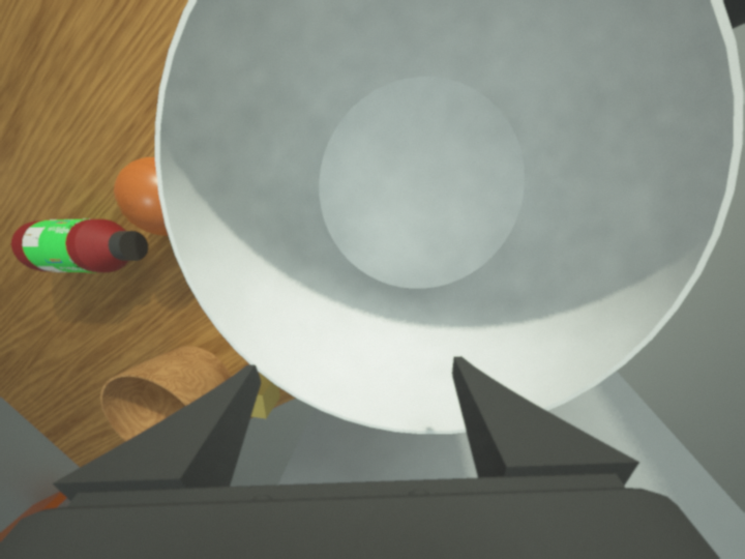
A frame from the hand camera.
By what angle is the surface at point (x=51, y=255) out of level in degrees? 4
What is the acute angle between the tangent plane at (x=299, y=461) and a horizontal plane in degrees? 90
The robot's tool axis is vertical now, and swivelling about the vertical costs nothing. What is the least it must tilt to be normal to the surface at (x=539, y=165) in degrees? 70
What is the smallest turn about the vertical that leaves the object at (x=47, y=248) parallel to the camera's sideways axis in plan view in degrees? 3
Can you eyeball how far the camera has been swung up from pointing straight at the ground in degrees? 24
